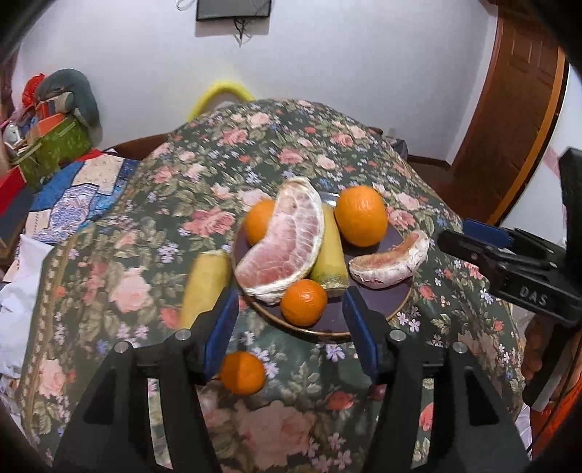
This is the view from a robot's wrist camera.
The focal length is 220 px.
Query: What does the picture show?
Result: Black robot grippers reach toward a table with a flowered cloth, where fruit and other pieces of food sit on and beside a dark plate.
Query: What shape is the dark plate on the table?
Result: Round
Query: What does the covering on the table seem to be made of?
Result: It seems to be made of fabric.
Query: What's the distance to the floral tablecloth at (291, 153) from the camera position?
Result: 405 mm
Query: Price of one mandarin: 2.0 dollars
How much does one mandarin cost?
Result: 2.0 dollars
Query: Tell me which of the dark plate at (387, 298) and the point at (147, 82) is more distant from the lens.
Result: The point at (147, 82)
